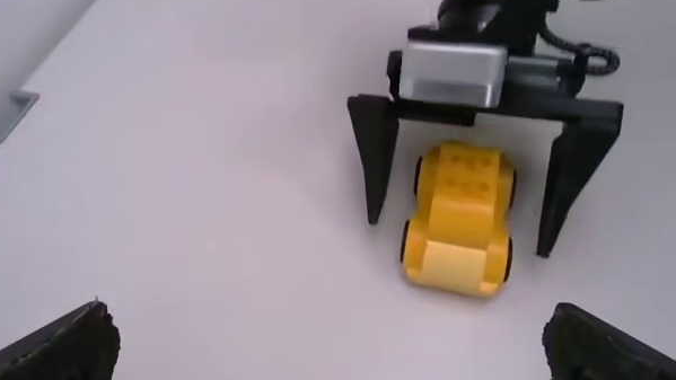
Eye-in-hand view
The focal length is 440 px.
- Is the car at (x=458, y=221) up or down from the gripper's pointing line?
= down
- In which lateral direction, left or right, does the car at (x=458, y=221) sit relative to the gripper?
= right
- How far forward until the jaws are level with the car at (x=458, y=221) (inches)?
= 5.2
